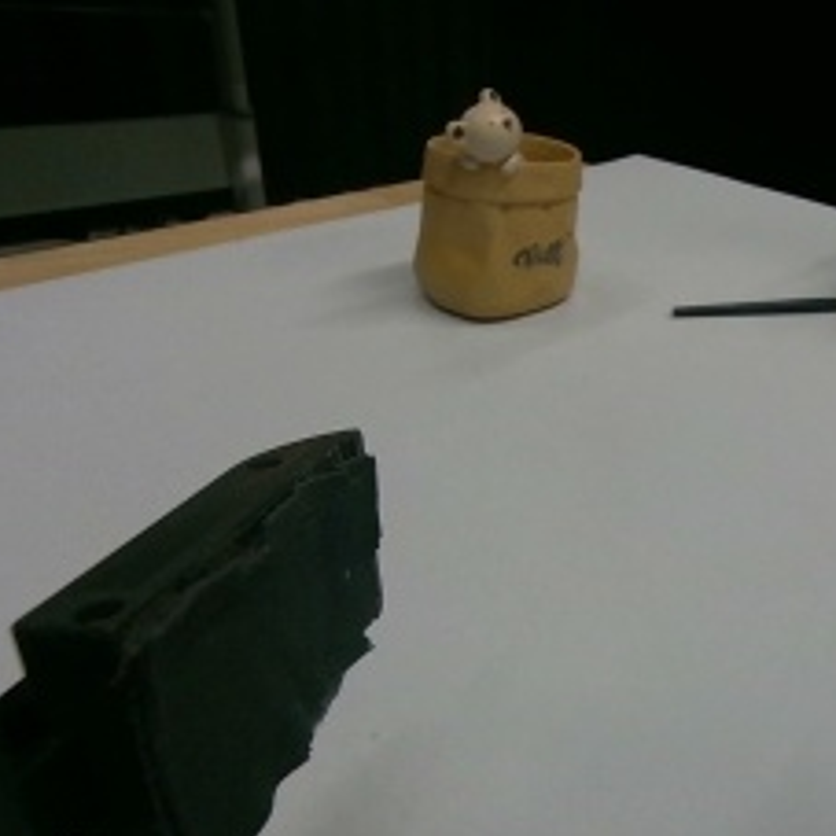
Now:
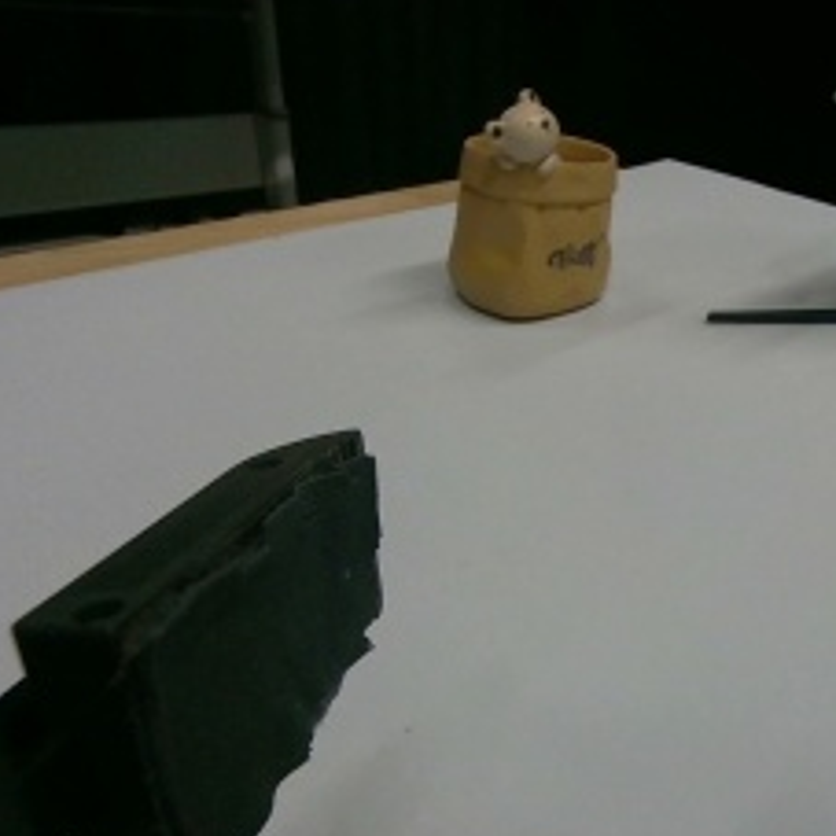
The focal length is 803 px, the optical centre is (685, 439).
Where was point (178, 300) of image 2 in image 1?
[142, 306]
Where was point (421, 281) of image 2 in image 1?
[388, 283]
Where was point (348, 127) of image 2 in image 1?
[316, 126]
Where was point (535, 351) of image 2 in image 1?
[505, 351]
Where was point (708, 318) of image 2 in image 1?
[675, 313]
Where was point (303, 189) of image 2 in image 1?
[272, 190]
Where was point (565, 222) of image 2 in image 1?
[530, 221]
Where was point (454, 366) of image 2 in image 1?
[423, 367]
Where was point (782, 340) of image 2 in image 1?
[751, 334]
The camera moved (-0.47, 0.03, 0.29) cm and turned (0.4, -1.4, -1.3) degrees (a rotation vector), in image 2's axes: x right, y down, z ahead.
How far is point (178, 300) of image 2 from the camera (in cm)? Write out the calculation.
Match in image 1: (142, 306)
Lens distortion: small
With the camera's turn undone = (142, 306) rotated by (-0.4, 1.4, 1.3) degrees = (174, 302)
Parallax in x = 174 - 178 = -4 px, too small to triangulate
Depth by eye ≈ 37.6 cm
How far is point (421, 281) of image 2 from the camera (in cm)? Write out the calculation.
Match in image 1: (388, 283)
Lens distortion: small
With the camera's turn undone = (388, 283) rotated by (-0.4, 1.4, 1.3) degrees = (414, 284)
Parallax in x = 414 - 421 = -7 px, too small to triangulate
Depth by eye ≈ 43.4 cm
